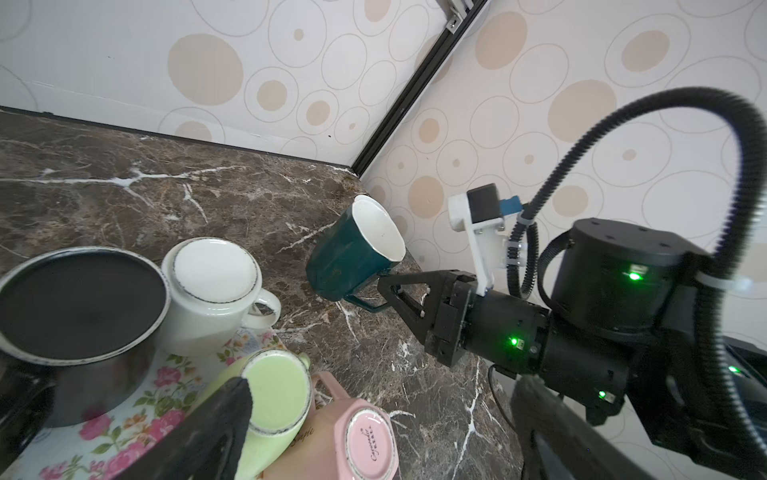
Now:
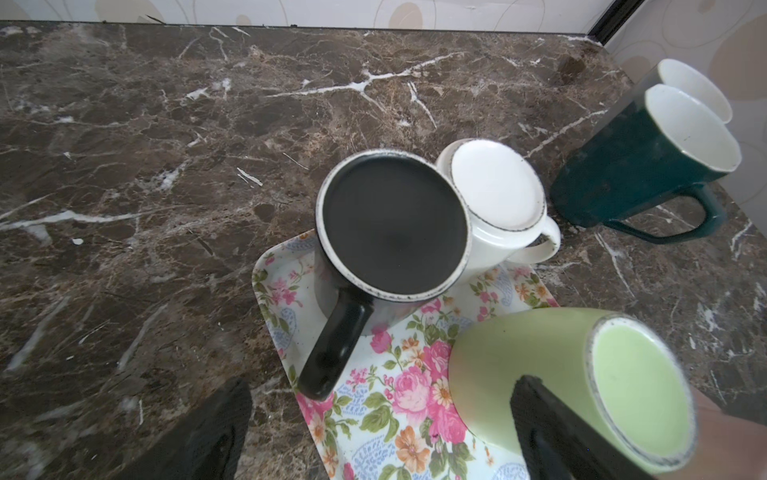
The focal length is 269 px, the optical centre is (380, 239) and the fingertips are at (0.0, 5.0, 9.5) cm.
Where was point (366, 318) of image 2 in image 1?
[43, 390]
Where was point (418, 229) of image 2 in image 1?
[113, 307]
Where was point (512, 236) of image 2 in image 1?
[221, 306]
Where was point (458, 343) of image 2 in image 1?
[191, 407]
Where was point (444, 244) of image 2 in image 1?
[139, 316]
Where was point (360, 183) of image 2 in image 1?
[55, 274]
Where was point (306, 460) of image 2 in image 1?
out of view
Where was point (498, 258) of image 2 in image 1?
[223, 325]
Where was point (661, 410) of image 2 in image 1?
[287, 402]
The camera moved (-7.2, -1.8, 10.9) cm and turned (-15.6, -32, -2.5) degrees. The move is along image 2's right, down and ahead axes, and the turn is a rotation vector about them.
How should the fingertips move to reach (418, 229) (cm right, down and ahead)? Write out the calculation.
In image 1: (113, 307)
Lens distortion: small
With the camera's turn undone = (113, 307) rotated by (15.6, 32, 2.5) degrees = (321, 217)
Disparity in x = 321 - 418 = -97 px
Pixels from centre = 321 - 380 = -59 px
Depth = (focal length * move right - pixels from centre * move ahead) / disparity = (269 * (-7.2) - (-59) * 10.9) / (-97) = (-1936.8 - (-643.1)) / (-97) = -1293.7 / (-97) = 13.3 cm
Right of the camera = (x - centre x) * depth / focal length = (418 - 380) * 13.3 / 269 = 1.9 cm
Down from the camera = (y - centre y) * depth / focal length = (229 - 239) * 13.3 / 269 = -0.5 cm
Offset = (right, down, depth) - fingertips = (1.9, -0.5, 13.3) - (0.0, 5.0, 9.5) = (1.9, -5.5, 3.8) cm
Between the fingers? no
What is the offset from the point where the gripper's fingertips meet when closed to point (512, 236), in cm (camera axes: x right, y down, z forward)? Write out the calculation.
In image 1: (221, 306)
Lens distortion: small
With the camera's turn undone = (221, 306) rotated by (15.6, 32, 2.5) degrees = (388, 223)
Disparity in x = 388 - 512 = -124 px
Pixels from centre = 388 - 380 = 8 px
Depth = (focal length * move right - pixels from centre * move ahead) / disparity = (269 * (-7.2) - 8 * 10.9) / (-124) = (-1936.8 - 87.2) / (-124) = -2024 / (-124) = 16.3 cm
Right of the camera = (x - centre x) * depth / focal length = (512 - 380) * 16.3 / 269 = 8.0 cm
Down from the camera = (y - centre y) * depth / focal length = (236 - 239) * 16.3 / 269 = -0.2 cm
Offset = (right, down, depth) - fingertips = (8.0, -0.2, 16.3) - (0.0, 5.0, 9.5) = (8.0, -5.2, 6.8) cm
Between the fingers? no
